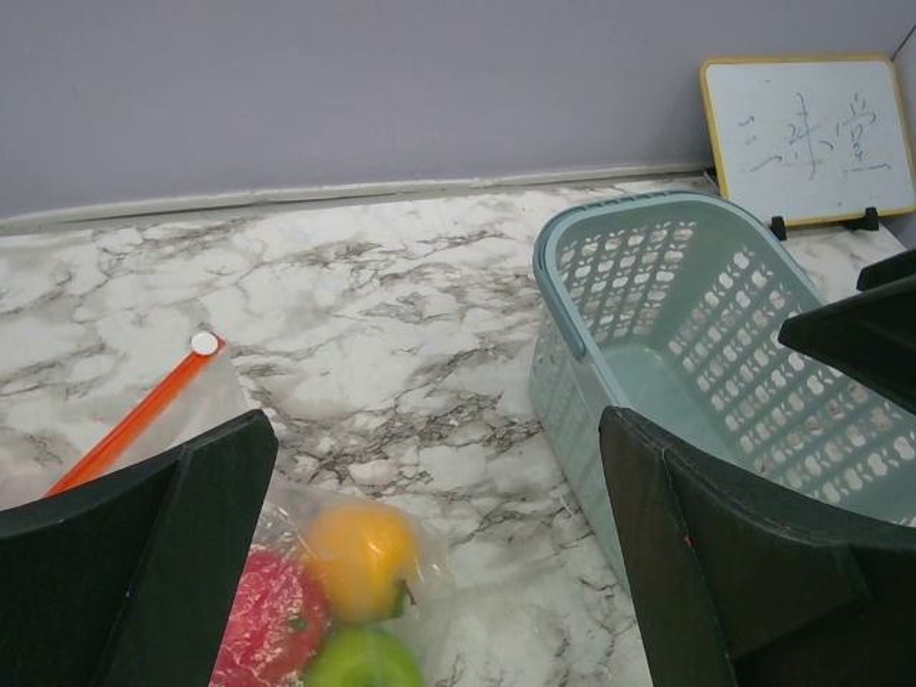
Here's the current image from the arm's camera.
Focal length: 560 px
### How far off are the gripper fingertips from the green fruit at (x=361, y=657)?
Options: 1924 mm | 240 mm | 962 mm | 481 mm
240 mm

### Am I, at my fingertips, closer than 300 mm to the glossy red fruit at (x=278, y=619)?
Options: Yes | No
Yes

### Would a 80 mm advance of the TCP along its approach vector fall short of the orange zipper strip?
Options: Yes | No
Yes

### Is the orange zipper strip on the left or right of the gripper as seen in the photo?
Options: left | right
left

